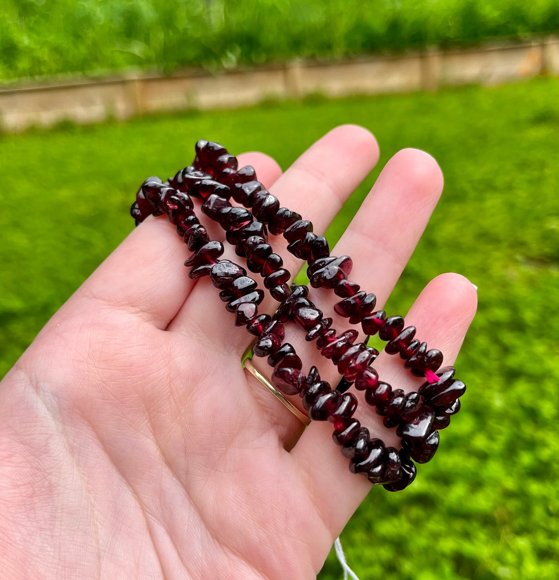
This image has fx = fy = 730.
- the gold ring seen at (275,391) vs the garnet chip bracelet seen at (302,312) bigger: garnet chip bracelet
